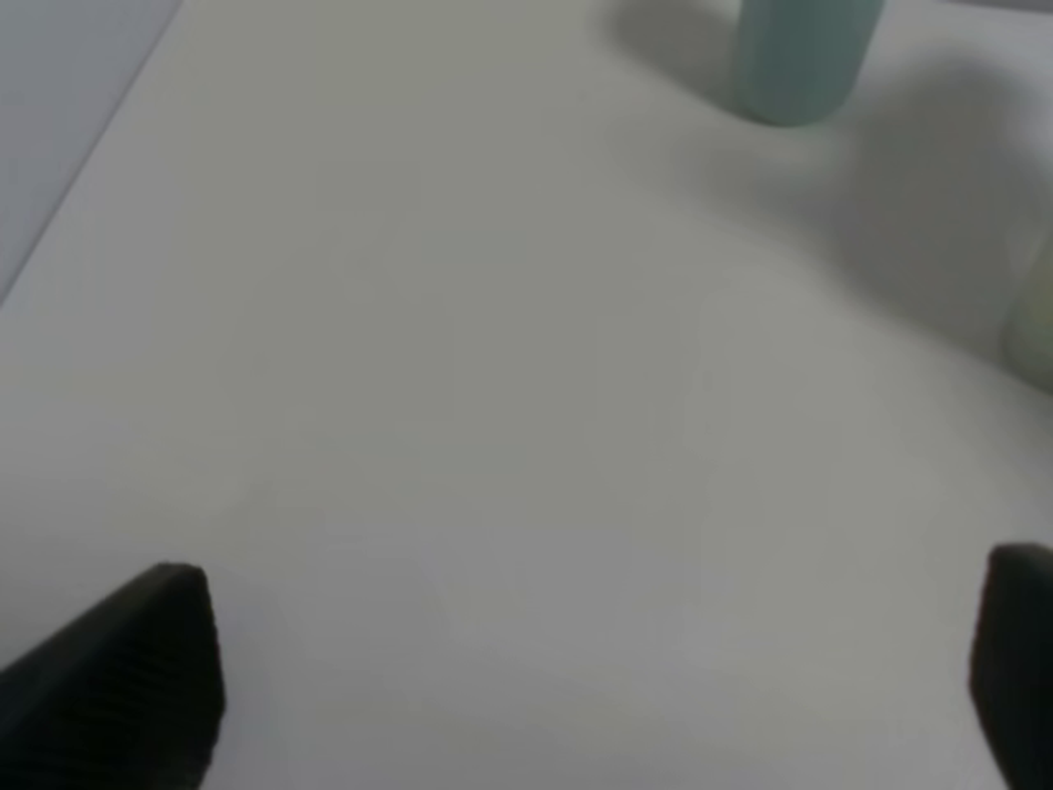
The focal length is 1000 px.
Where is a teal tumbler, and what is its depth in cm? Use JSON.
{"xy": [805, 56], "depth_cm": 43.8}
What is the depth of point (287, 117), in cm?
47.7
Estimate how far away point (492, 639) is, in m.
0.312
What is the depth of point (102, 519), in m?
0.337
